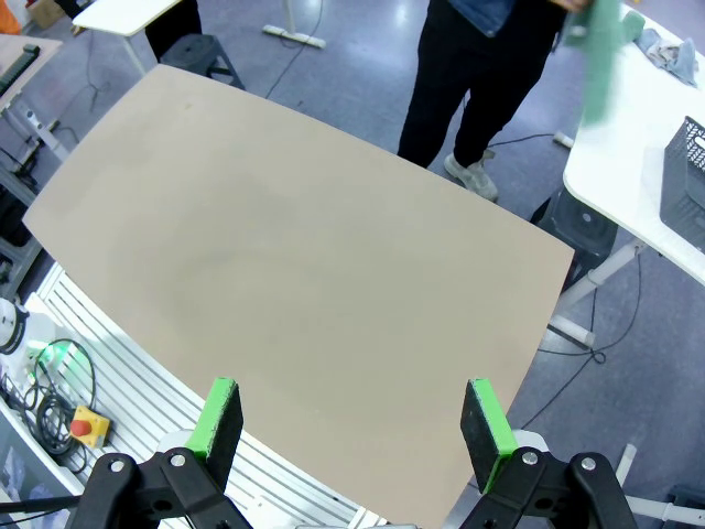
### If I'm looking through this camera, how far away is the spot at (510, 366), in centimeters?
63.5

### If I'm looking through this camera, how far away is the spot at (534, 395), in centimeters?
144.5

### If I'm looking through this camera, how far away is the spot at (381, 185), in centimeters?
77.1

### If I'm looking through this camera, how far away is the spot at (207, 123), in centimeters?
85.5

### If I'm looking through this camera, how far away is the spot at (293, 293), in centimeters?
69.6

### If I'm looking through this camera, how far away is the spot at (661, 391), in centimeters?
139.3

